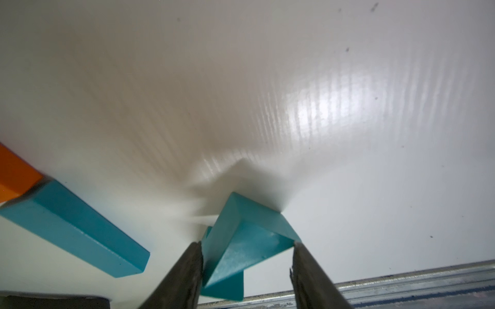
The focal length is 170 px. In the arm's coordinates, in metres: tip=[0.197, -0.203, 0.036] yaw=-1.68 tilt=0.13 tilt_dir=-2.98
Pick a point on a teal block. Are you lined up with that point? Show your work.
Teal block: at (50, 211)
Where the gripper would land: (247, 251)
Gap right in the picture ≈ -0.109 m
Gap up in the picture ≈ 0.016 m
Picture right, in the arm's axes = (cos(yaw), sin(yaw)) = (cos(-1.68), sin(-1.68)) = (-0.109, -0.994)
Picture up, in the arm's axes = (-sin(yaw), cos(yaw)) = (0.994, -0.109)
Move = gap right · picture right + gap up · picture up = -0.109 · (-0.109, -0.994) + 0.016 · (0.994, -0.109) = (0.028, 0.107) m
New position = tip + move = (0.197, -0.203) + (0.028, 0.107) = (0.225, -0.096) m
Distance to move = √(0.028² + 0.107²) = 0.111 m
Lined up (within 0.02 m)? 0.111 ≥ 0.02, so no
